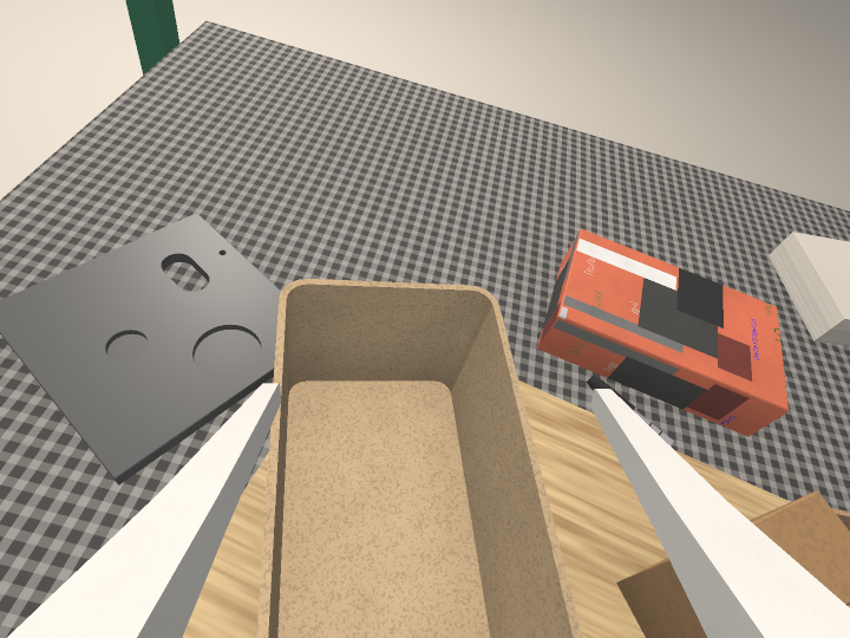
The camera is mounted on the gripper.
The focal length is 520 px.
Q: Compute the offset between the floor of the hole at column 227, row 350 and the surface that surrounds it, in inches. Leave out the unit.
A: 0.2
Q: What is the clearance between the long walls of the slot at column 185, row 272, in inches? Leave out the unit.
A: 0.7
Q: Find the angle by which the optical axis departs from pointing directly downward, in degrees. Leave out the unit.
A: 39
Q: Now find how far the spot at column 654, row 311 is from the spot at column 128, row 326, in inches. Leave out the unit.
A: 12.7
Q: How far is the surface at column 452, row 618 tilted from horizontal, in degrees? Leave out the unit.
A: 0
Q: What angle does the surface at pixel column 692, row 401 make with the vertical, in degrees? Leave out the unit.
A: 0
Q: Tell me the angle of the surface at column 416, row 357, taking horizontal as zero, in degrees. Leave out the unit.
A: 90
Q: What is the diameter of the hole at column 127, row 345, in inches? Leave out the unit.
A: 0.8
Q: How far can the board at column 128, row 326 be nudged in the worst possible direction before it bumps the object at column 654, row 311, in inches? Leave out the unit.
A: 5.5
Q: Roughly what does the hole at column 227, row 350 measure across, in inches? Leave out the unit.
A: 1.5
